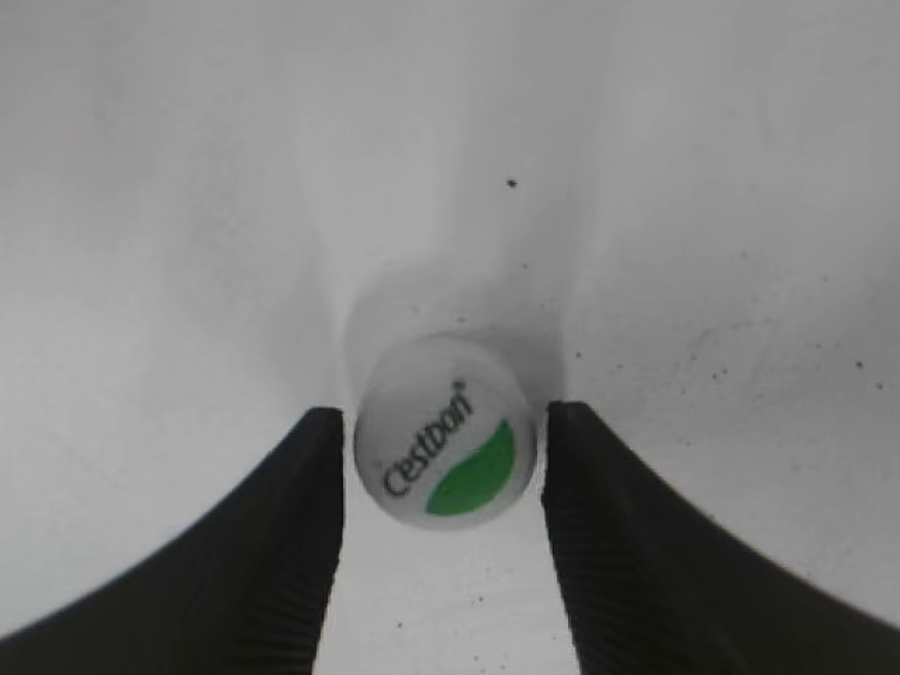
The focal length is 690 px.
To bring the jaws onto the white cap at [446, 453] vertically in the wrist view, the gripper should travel 0.8 cm up.
